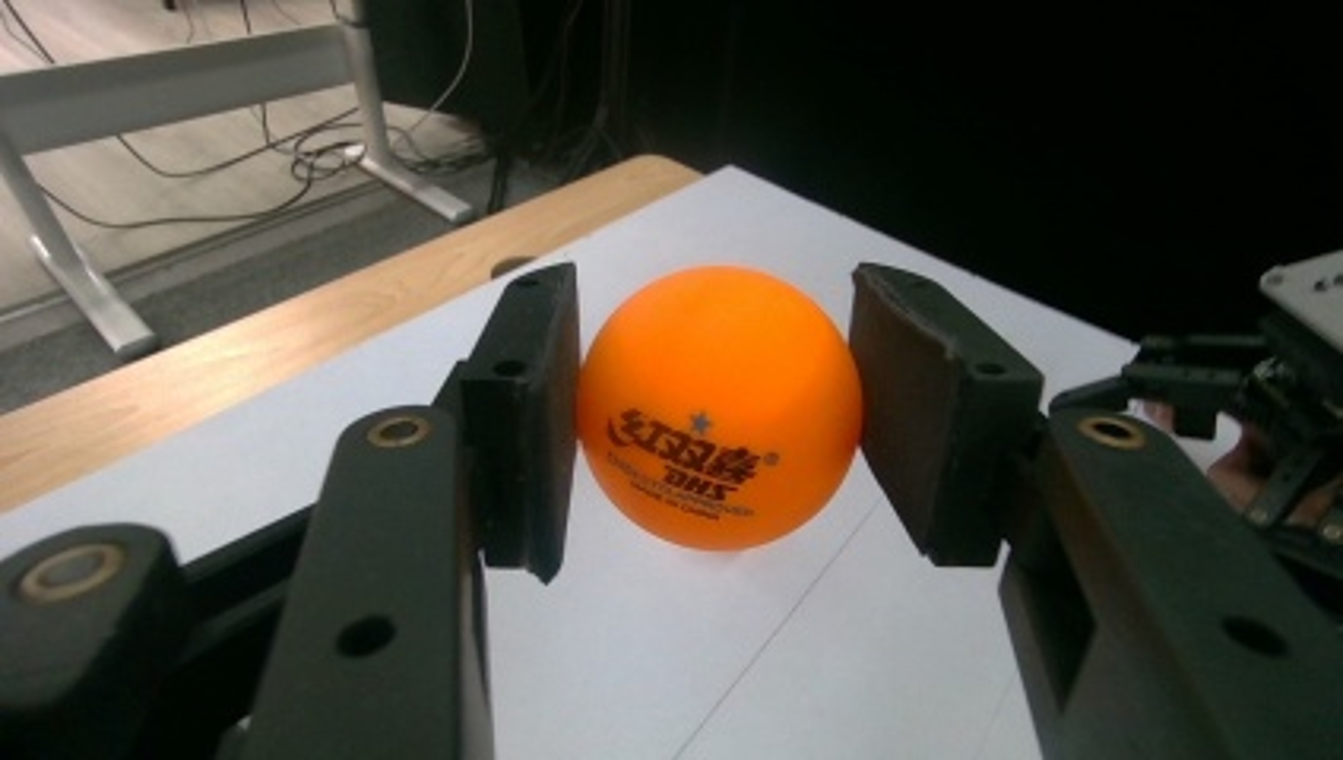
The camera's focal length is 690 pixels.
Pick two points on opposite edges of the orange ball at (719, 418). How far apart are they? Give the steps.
True size ≈ 4.5 cm
Opposite edges: (719, 267), (719, 549)
Size in pixels = 549 − 267 = 282 px
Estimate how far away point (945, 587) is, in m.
0.339
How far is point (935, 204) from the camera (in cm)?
129.7
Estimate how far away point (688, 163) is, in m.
1.691
